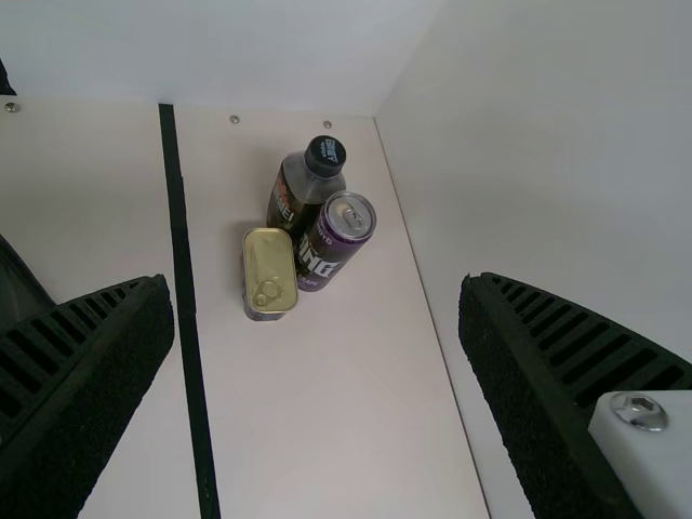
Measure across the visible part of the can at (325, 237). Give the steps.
Physical size: about 5.0 cm
Endpoints: (312, 225), (348, 258)
Size in the image = sqrt((348 - 312)^2 + (258 - 225)^2) = 49 px
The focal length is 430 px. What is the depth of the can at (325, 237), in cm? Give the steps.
Depth = focal length * physical size / size in the image = 430 * 5.0 / 49 = 43.9 cm
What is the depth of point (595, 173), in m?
0.360
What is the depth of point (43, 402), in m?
0.065
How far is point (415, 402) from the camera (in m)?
0.524
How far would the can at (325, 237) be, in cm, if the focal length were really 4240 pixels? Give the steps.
Depth = focal length * physical size / size in the image = 4240 * 5.0 / 49 = 432.7 cm
